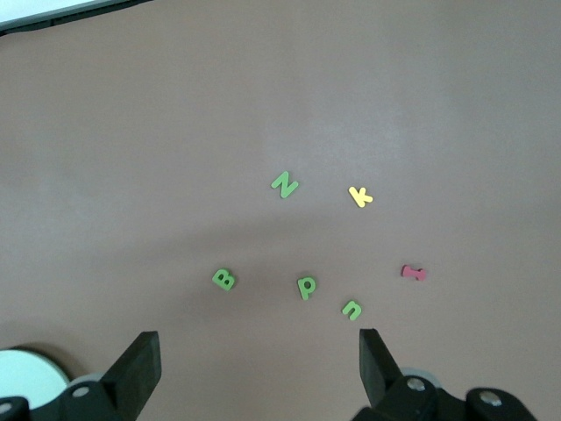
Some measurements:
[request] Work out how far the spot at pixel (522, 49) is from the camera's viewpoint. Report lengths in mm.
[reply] That's 472 mm.
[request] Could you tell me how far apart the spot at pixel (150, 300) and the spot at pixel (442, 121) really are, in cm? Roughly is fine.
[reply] I'd say 51 cm.
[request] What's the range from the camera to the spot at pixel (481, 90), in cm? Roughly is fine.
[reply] 48 cm or so.
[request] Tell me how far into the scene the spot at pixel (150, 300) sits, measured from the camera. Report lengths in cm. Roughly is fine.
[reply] Approximately 53 cm.
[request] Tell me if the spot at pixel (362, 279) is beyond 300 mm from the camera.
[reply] Yes
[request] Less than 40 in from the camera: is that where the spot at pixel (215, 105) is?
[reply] Yes
